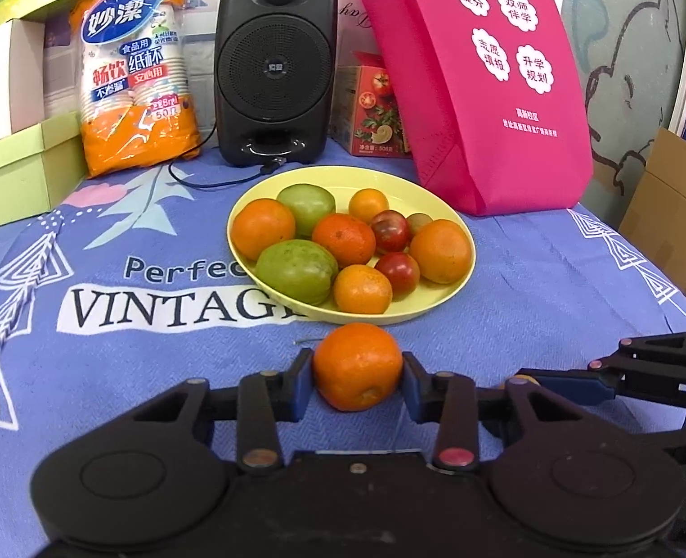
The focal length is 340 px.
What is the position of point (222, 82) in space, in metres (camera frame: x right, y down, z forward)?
(-0.123, -0.196, 0.279)

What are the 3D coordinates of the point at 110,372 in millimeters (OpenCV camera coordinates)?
(-120, 48, 138)

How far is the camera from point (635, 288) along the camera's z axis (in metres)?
0.251

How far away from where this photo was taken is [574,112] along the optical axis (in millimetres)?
348

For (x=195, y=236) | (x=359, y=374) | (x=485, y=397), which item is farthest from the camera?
(x=195, y=236)

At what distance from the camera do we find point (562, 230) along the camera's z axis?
0.323 metres

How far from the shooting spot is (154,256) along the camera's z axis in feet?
0.693

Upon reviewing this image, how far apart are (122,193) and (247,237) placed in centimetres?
18.9

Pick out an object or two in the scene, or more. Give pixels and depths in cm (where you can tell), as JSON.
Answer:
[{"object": "black cable", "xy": [218, 184]}, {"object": "black speaker", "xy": [275, 71], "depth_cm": 28.5}, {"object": "orange", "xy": [356, 364], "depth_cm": 12.6}, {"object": "yellow plate", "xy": [439, 297]}, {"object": "red tomato box", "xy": [371, 112], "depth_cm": 35.4}, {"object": "pink bag", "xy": [484, 89], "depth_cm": 28.4}]

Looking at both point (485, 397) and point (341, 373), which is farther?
point (341, 373)

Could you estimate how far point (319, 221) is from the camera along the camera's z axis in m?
0.215

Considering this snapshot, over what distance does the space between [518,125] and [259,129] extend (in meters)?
0.287

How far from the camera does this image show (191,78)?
0.358 m

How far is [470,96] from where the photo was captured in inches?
10.64

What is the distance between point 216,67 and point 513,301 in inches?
13.58

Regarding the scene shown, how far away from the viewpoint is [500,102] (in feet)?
0.983

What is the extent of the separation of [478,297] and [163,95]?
37.2 cm

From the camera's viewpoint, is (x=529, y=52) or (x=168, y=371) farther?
(x=529, y=52)
